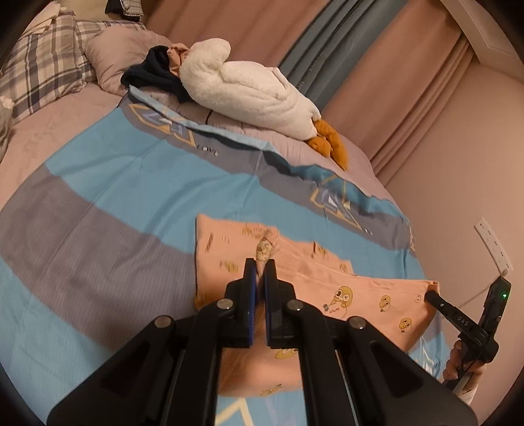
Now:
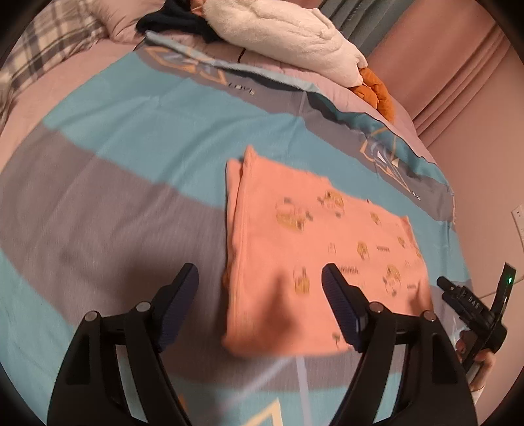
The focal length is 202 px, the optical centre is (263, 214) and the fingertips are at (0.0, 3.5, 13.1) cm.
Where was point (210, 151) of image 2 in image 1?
[183, 208]
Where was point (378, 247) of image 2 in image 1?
[322, 279]
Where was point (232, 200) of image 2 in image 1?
[199, 246]
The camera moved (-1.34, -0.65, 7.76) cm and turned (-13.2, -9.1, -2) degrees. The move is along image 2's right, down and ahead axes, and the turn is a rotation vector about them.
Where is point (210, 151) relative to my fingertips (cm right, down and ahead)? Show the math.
Same point in image 1: (183, 208)
Lens distortion: small
Without the rotation = (183, 208) rotated by (13.2, 9.1, 2) degrees = (217, 159)
Parallax in y = 159 − 151 = 8 px, too small to triangulate
Depth by eye ≈ 23.7 cm
Right of the camera ≈ -6.6 cm
Down from the camera ≈ -7.9 cm
From the fingertips = (right, down, depth) − fingertips = (-6.6, -7.9, 23.7) − (0.0, 3.5, 13.1) = (-6.6, -11.4, 10.6) cm
Is that point where the fingertips would close? no
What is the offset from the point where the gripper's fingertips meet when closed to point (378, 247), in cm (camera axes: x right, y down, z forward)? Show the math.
Same point in image 1: (322, 279)
Lens distortion: too large to triangulate
Depth by eye ≈ 26.9 cm
Right of the camera ≈ 17.7 cm
Down from the camera ≈ 5.0 cm
From the fingertips = (right, down, depth) − fingertips = (17.7, 5.0, 26.9) − (0.0, 3.5, 13.1) = (17.7, 1.5, 13.8) cm
Is that point where the fingertips would close? no
